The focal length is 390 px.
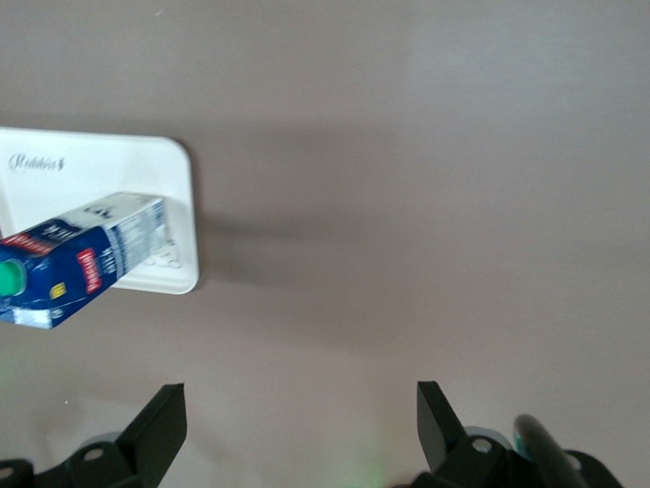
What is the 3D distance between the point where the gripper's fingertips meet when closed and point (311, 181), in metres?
0.35

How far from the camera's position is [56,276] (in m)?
0.36

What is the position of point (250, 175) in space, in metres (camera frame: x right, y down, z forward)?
(-0.098, -0.089, 0.499)

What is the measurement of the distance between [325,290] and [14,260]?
340 millimetres

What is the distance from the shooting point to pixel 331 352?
57.4 cm

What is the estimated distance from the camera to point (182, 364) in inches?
24.82

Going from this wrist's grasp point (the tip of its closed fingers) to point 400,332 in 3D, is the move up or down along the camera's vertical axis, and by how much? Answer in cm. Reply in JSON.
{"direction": "down", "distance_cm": 6.1}

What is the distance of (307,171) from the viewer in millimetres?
485

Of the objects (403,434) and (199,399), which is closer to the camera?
(403,434)

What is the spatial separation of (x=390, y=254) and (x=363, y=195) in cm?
8.4

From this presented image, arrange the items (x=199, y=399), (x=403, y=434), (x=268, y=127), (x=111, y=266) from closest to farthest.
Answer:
(x=111, y=266) < (x=268, y=127) < (x=403, y=434) < (x=199, y=399)

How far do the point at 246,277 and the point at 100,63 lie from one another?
324 millimetres

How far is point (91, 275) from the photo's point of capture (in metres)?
0.41

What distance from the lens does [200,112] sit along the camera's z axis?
0.48 m

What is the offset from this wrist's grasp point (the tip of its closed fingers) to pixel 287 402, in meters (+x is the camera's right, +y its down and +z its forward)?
(-0.052, 0.188, 0.457)

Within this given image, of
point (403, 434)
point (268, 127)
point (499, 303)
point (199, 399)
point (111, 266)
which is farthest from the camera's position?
point (199, 399)

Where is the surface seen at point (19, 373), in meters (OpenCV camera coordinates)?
(-0.554, 0.230, 0.701)

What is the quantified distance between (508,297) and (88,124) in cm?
58.8

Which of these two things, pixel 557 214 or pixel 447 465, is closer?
pixel 447 465

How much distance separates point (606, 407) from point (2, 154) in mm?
902

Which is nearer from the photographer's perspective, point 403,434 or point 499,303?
point 499,303

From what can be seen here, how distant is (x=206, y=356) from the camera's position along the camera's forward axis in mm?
616

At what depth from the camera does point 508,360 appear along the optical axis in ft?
1.74

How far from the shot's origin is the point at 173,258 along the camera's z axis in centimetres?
55.5

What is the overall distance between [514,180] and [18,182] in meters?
0.66

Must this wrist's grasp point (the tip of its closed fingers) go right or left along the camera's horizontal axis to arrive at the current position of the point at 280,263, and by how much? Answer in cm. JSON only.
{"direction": "left", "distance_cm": 5.3}

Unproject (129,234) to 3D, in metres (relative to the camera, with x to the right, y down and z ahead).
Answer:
(-0.231, -0.013, 0.456)
